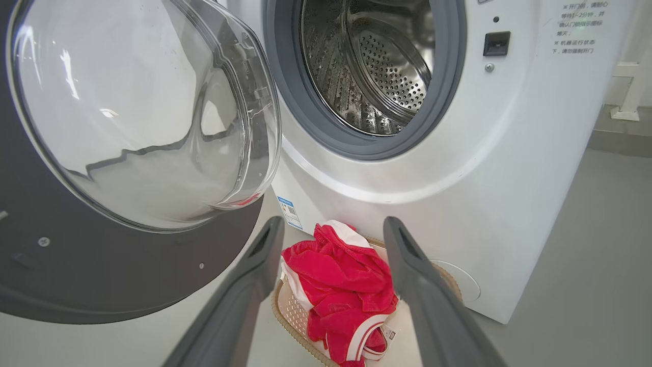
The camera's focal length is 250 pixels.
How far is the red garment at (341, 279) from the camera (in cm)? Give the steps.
Actual size ≈ 21.8 cm
Endpoints: (324, 225), (363, 346)
Apparent size = √((363 − 324)² + (346 − 225)²) = 127 px
Depth = focal length × actual size / apparent size = 250 × 21.8 / 127 = 42.9 cm
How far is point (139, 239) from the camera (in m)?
0.244
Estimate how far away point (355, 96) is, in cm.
68.9
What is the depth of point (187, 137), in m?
0.249
